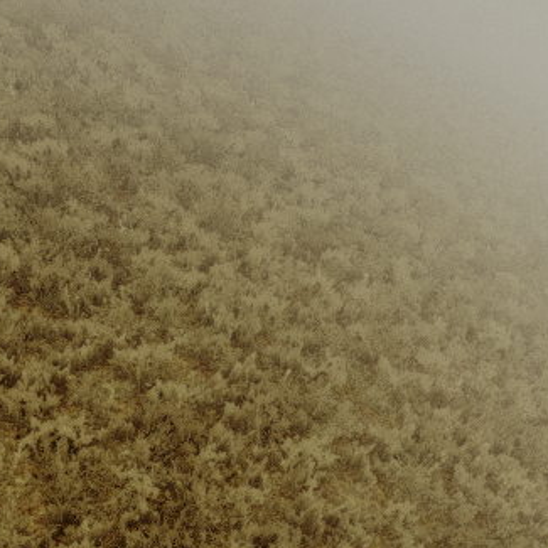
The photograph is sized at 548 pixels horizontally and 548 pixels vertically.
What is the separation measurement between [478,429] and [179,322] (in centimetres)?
416

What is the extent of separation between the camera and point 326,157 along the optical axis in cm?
1327

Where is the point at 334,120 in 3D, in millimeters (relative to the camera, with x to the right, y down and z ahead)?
(1900, -4330, 16784)

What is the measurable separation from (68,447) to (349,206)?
7.99m

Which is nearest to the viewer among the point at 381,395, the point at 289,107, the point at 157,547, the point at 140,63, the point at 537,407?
the point at 157,547

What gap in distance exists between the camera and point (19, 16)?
1364cm

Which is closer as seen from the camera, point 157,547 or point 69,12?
point 157,547

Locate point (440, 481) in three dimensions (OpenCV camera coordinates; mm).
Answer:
(1929, 2392, 5738)

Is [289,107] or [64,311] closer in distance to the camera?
[64,311]

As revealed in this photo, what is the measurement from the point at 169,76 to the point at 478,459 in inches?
442

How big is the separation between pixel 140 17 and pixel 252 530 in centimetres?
1735

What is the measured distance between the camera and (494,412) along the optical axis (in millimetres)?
7122

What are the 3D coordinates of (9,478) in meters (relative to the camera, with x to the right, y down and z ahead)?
(-2.24, 1.77, 4.74)

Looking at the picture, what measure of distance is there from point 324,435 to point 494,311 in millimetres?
6178

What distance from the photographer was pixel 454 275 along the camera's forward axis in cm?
1127

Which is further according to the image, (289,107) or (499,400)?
(289,107)

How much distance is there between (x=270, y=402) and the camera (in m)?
5.88

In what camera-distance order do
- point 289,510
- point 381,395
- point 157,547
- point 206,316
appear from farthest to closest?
point 206,316 > point 381,395 > point 289,510 > point 157,547

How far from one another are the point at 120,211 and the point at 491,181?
12512 mm

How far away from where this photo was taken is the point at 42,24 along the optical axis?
13475mm

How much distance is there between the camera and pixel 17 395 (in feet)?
16.4

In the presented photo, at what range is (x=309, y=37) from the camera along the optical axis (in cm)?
2527

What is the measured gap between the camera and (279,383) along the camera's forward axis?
257 inches
